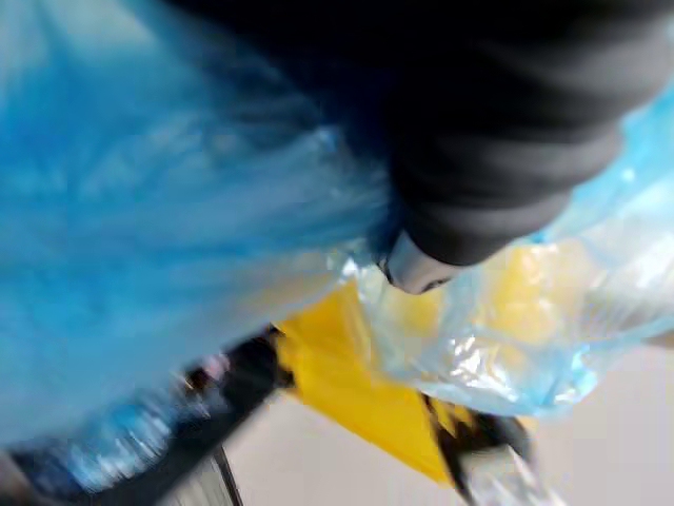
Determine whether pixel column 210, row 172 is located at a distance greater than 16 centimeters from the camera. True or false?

False

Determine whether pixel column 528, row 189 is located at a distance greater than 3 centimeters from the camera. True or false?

True

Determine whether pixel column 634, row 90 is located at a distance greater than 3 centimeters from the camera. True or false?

True

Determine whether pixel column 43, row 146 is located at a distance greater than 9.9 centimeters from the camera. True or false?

False

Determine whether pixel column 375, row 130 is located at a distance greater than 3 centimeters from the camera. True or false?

True

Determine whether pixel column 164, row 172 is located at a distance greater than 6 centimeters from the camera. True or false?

True

